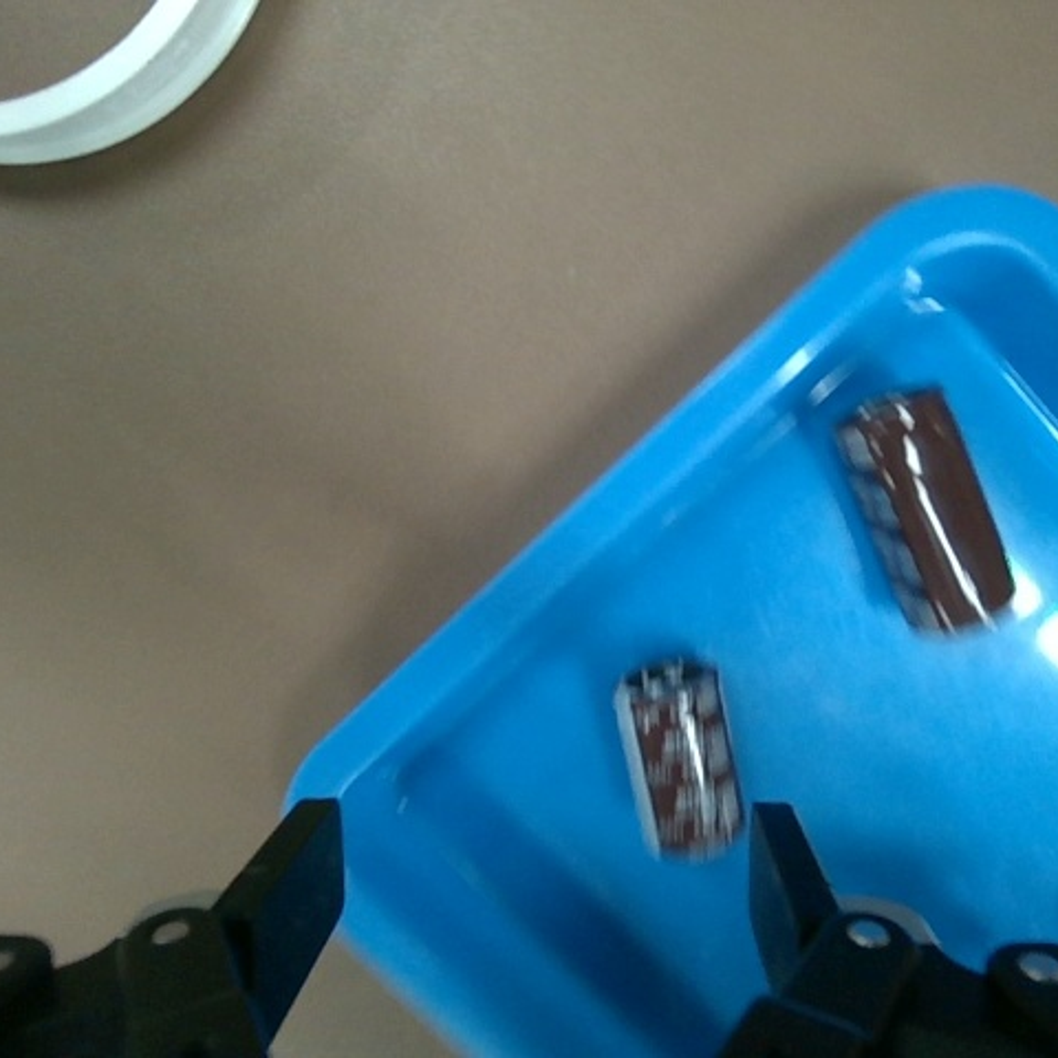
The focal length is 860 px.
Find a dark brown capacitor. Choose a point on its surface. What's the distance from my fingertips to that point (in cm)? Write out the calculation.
Where the fingertips would meet: at (544, 861), depth ≈ 16.4 cm
Dark brown capacitor: at (915, 486), depth ≈ 21.0 cm
Ahead = object depth − fingertip depth = 21.0 − 16.4 = 4.6 cm
Right of the fingertips ≈ 8.9 cm
Down from the fingertips ≈ -7.5 cm
Straight-line distance = √(ahead² + right² + down²) = √(4.6² + 8.9² + (-7.5)²) = 12.5 cm
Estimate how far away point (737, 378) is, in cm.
20.3
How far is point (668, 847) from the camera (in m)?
0.225
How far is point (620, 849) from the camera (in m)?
0.257
